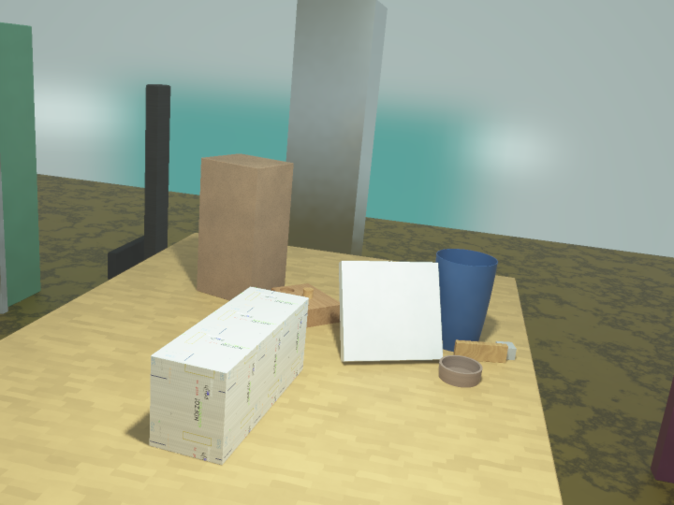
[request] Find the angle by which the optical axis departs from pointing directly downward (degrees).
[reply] 74 degrees
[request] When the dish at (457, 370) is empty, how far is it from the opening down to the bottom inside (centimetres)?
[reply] 2 cm
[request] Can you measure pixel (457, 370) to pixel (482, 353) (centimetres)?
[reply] 7 cm
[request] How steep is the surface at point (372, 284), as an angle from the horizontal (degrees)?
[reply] 63 degrees
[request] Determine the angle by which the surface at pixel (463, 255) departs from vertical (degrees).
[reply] 1 degree
